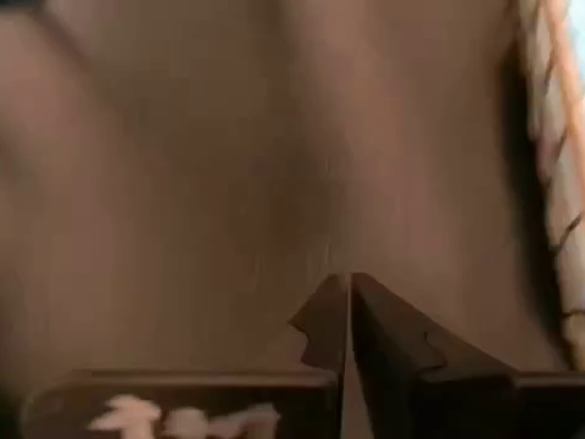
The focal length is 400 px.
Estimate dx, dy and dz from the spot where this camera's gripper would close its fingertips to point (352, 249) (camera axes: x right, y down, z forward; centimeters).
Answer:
(2.3, -0.1, 13.4)

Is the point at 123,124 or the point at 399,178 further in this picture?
the point at 123,124

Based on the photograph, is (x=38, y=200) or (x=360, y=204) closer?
(x=360, y=204)

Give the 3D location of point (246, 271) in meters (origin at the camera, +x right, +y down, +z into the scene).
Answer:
(-0.029, 0.034, 0.258)

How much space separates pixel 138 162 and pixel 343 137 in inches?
6.19

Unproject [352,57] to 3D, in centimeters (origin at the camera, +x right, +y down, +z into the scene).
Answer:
(4.3, -11.4, 27.8)

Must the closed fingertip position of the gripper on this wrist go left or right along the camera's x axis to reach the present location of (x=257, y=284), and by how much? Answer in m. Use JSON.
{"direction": "left", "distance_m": 0.037}

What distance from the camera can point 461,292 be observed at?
0.718 ft

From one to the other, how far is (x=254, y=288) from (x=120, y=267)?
0.10m

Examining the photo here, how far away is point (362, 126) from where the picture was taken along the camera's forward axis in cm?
26.2

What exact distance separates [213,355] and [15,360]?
0.16 m

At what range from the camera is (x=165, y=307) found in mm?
267

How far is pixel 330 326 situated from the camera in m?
0.07

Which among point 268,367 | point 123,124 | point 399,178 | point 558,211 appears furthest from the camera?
point 123,124

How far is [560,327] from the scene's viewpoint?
200 mm

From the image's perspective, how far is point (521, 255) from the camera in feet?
0.71

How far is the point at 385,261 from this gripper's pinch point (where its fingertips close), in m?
0.13

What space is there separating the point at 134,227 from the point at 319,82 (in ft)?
0.55

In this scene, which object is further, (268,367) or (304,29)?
(304,29)

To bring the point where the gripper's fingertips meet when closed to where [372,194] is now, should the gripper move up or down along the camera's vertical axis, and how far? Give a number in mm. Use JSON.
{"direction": "up", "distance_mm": 35}

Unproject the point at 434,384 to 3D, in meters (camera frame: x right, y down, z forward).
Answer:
(0.019, 0.022, 0.051)

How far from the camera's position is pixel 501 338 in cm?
20.7

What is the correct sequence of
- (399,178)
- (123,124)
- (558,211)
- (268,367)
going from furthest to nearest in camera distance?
(123,124) > (399,178) > (558,211) > (268,367)

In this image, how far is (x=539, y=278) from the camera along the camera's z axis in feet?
0.69

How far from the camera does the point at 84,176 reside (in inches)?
12.46

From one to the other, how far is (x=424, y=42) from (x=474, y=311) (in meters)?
0.18

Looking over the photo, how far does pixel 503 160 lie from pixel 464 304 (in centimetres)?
8.9
